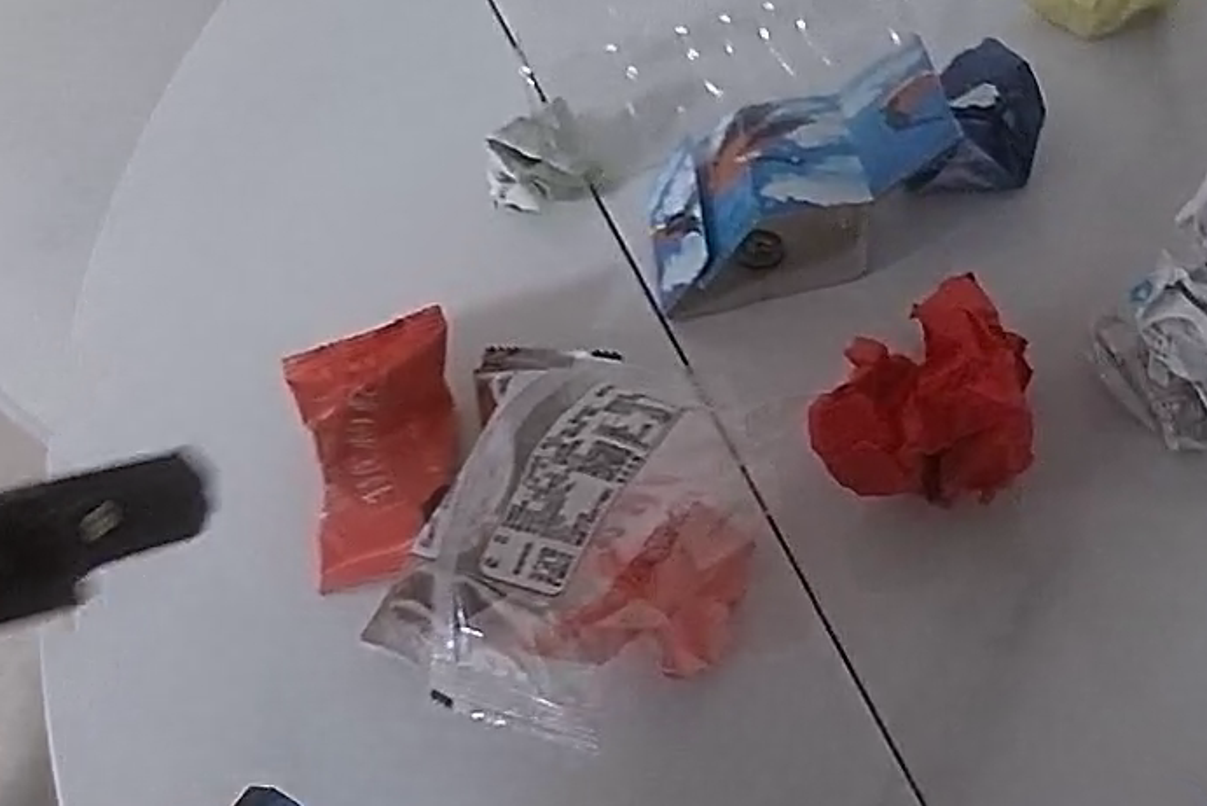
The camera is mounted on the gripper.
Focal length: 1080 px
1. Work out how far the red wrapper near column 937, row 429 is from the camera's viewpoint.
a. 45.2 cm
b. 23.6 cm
b
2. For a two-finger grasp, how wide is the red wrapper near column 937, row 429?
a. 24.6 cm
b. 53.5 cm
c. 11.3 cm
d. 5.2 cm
d
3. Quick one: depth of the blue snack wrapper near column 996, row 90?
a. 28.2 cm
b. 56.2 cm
a
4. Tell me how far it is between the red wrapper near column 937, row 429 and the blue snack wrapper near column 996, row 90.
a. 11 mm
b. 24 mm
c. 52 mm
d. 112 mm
d
